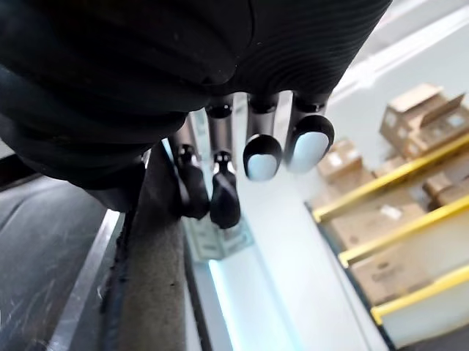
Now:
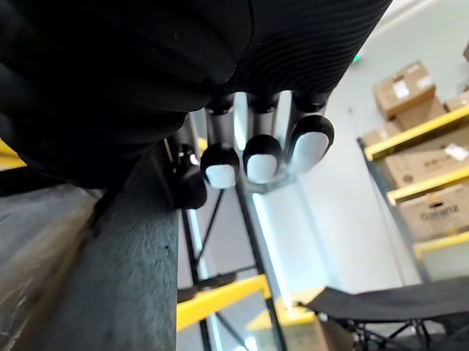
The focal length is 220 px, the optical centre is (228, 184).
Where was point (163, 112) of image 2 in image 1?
on the gripper
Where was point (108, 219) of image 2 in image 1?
on the gripper
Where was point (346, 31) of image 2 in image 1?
on the gripper
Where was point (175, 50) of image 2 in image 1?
on the gripper
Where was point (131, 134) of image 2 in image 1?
on the gripper
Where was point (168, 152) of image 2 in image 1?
moved
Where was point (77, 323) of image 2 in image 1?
out of view
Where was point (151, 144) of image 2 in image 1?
on the gripper
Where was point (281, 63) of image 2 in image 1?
on the gripper
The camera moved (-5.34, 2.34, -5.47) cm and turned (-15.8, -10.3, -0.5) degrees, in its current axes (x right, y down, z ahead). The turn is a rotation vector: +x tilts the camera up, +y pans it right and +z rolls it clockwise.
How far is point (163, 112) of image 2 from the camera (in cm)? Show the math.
In image 1: it moves with the camera, so can't triangulate
Depth ≈ 6.4 cm
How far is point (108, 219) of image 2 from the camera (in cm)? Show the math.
In image 1: it moves with the camera, so can't triangulate
Depth ≈ 6.5 cm
